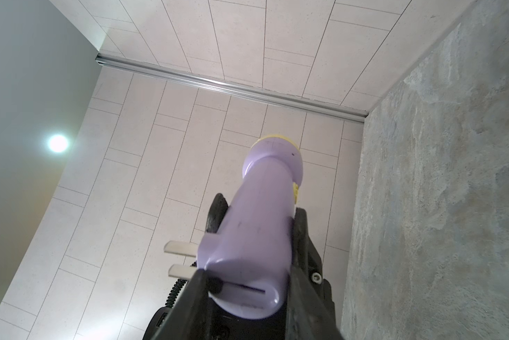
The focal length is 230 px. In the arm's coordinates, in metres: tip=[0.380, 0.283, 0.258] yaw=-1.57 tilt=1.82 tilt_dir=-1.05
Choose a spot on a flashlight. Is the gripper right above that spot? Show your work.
Flashlight: pixel (265, 205)
Going straight down, the gripper lands at: (246, 277)
Gap right in the picture ≈ 0.035 m
Gap up in the picture ≈ 0.012 m
Picture right, in the arm's axes = (cos(yaw), sin(yaw)) = (cos(-1.57), sin(-1.57)) = (0.001, -1.000)
Picture up, in the arm's axes = (-sin(yaw), cos(yaw)) = (1.000, 0.001)
Move = gap right · picture right + gap up · picture up = 0.035 · (0.001, -1.000) + 0.012 · (1.000, 0.001) = (0.012, -0.035) m
Target = tip + move = (0.380, 0.283) + (0.012, -0.035) = (0.392, 0.248) m
Length of the move = √(0.012² + (-0.035)²) = 0.037 m
Lined up (within 0.02 m)? 0.037 ≥ 0.02, so no
